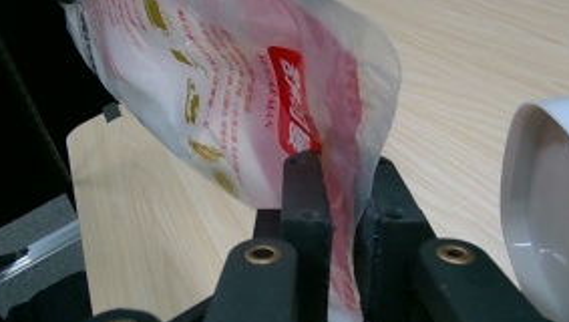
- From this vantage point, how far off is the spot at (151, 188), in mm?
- 439 millimetres.
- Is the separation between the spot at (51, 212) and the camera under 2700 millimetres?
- Yes.
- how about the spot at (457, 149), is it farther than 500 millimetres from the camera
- No.
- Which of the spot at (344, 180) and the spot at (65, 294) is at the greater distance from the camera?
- The spot at (65, 294).
